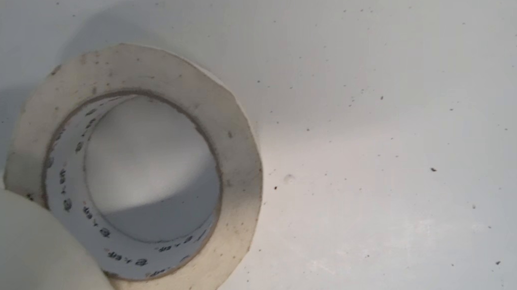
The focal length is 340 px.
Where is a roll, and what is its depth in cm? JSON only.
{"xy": [164, 275], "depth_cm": 15.2}
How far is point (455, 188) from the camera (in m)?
0.179
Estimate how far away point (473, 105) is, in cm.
17.3
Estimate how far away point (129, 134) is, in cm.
18.2
